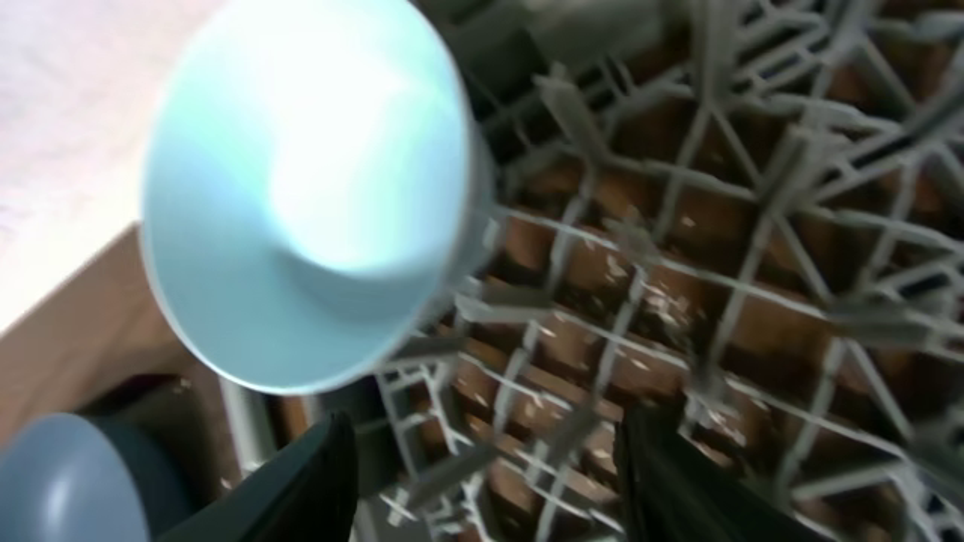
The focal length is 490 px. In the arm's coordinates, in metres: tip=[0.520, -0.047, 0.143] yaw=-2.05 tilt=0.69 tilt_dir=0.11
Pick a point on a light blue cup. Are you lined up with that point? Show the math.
Light blue cup: at (320, 182)
Going straight down, the gripper lands at: (608, 383)
Gap right in the picture ≈ -0.093 m
Gap up in the picture ≈ 0.080 m
Picture right, in the arm's axes = (cos(yaw), sin(yaw)) = (cos(-2.05), sin(-2.05)) = (-0.461, -0.887)
Picture up, in the arm's axes = (-sin(yaw), cos(yaw)) = (0.887, -0.461)
Move = gap right · picture right + gap up · picture up = -0.093 · (-0.461, -0.887) + 0.080 · (0.887, -0.461) = (0.114, 0.046) m
Target = tip + move = (0.520, -0.047) + (0.114, 0.046) = (0.634, -0.001) m
Length of the move = √(0.114² + 0.046²) = 0.123 m
Lined up (within 0.02 m)? 0.123 ≥ 0.02, so no
